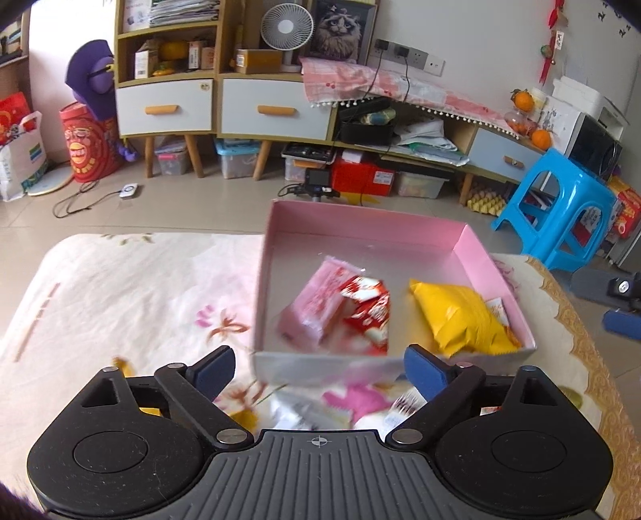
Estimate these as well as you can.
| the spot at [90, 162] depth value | 892 millimeters. |
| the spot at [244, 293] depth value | 282 millimeters. |
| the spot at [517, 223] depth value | 977 millimeters. |
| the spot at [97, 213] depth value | 817 millimeters. |
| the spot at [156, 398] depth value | 76 millimeters. |
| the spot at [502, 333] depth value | 216 millimeters. |
